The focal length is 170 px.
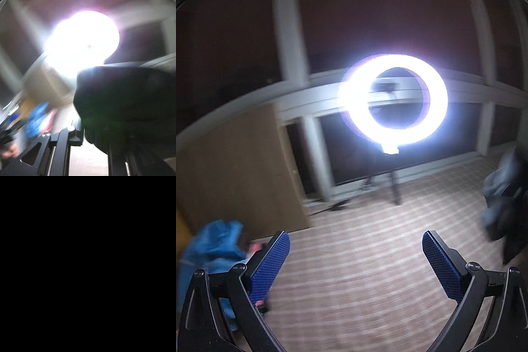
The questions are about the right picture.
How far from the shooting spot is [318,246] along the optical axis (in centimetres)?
45.0

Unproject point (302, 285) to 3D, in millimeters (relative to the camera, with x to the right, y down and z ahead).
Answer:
(-129, 278, 346)

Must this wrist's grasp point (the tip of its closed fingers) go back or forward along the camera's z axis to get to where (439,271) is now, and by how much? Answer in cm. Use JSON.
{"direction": "back", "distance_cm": 5.3}

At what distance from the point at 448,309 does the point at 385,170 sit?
0.560m

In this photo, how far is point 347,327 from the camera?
24.6 centimetres

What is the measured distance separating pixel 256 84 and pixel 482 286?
64.6 cm

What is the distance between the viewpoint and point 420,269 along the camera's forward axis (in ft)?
1.105

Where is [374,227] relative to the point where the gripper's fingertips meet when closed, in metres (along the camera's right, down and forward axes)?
(0.064, 0.114, 0.349)

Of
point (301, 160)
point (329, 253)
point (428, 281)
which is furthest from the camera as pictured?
point (301, 160)

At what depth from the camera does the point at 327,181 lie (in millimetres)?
620

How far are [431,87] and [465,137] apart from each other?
0.494m

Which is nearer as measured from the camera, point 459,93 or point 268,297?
point 268,297

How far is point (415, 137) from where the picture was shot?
45.5cm

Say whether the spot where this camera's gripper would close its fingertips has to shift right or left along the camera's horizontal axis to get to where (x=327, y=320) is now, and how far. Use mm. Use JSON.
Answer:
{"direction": "left", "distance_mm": 63}

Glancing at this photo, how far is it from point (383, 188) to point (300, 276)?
0.425 m

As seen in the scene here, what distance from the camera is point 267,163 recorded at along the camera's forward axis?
1.454 feet

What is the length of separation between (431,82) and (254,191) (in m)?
0.610

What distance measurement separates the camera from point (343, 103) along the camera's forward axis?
453 millimetres

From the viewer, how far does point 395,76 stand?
0.425 meters

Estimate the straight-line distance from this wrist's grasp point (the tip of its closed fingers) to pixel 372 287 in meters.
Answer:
0.295

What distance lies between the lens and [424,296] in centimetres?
27.6

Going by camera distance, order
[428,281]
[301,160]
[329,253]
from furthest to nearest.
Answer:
[301,160]
[329,253]
[428,281]

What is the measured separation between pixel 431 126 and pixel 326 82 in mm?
334

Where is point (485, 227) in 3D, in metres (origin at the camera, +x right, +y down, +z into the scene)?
(0.411, 0.155, 0.377)

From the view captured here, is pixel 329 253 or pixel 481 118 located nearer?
pixel 329 253

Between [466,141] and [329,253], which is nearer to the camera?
[329,253]

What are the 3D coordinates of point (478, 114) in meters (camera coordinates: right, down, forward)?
(0.663, -0.334, 0.649)
